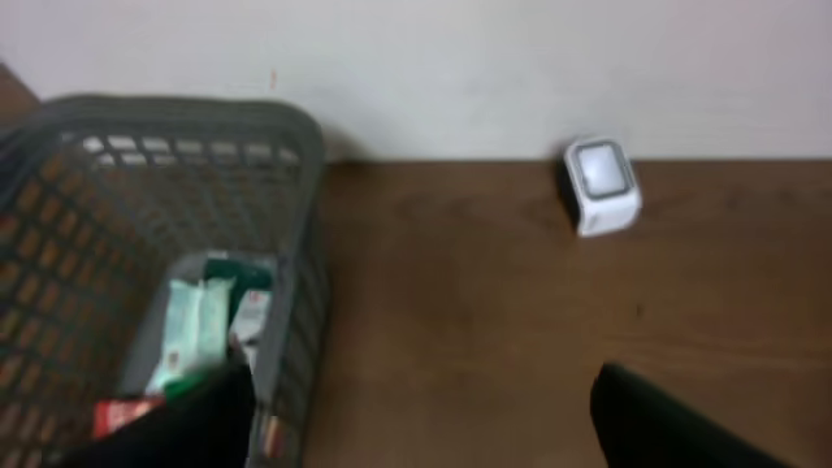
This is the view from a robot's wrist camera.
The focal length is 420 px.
The lateral correction needed for the grey basket at (169, 130) is to the left.
The range from the camera to the grey basket at (169, 130) is sixteen inches.
